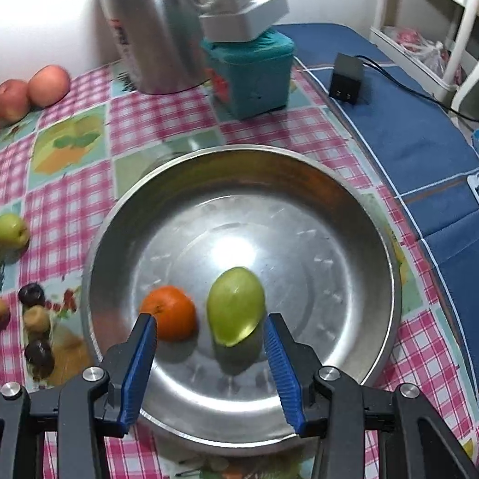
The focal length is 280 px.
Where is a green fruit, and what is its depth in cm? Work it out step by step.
Pixel: (236, 300)
Opposite edges: (224, 272), (246, 337)
Apparent size = √((246 − 224)² + (337 − 272)²) = 69 px
Actual size ≈ 4.5 cm
Depth = focal length × actual size ÷ apparent size = 280 × 4.5 ÷ 69 = 18.3 cm
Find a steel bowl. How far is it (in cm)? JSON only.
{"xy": [269, 211], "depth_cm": 23.3}
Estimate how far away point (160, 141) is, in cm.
28.4
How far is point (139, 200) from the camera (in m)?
0.23
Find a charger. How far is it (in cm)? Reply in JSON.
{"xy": [346, 82], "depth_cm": 25.4}
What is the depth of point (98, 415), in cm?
6.2
